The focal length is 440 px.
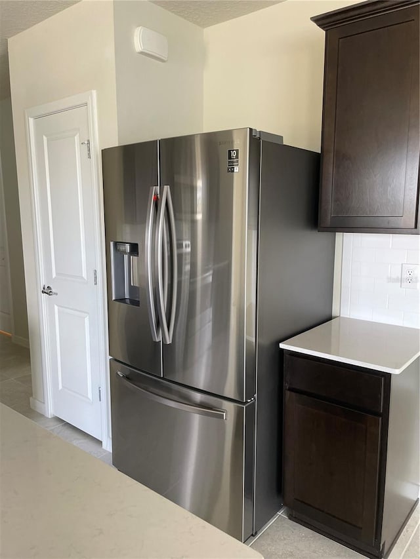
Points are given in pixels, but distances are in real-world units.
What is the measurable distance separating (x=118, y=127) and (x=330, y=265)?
54.8 inches

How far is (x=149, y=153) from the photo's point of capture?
2059 millimetres

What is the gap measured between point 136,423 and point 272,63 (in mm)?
2216

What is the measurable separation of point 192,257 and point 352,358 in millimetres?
803

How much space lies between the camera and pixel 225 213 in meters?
1.81

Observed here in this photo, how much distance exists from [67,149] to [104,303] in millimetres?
977

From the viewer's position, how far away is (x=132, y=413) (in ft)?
7.72

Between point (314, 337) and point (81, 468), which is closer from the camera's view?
point (81, 468)

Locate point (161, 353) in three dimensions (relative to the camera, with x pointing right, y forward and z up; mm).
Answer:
(-241, 2146, -366)

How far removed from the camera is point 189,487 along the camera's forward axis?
6.88ft

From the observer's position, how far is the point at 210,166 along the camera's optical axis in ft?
5.99

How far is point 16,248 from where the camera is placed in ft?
16.0

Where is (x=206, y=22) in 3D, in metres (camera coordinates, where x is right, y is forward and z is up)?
(-0.02, 2.77, 1.64)

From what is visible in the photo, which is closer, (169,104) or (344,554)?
(344,554)

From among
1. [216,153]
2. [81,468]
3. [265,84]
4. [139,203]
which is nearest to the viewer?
[81,468]

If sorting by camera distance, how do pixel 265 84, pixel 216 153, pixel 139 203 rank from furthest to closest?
pixel 265 84 → pixel 139 203 → pixel 216 153

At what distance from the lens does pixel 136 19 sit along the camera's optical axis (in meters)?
2.41

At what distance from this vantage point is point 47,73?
2744 mm

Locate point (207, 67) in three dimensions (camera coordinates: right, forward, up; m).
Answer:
(-0.02, 2.91, 1.42)

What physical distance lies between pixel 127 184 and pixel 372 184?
3.85 feet

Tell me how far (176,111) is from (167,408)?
1796mm

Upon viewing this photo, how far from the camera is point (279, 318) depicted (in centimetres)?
202

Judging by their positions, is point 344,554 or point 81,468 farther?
point 344,554
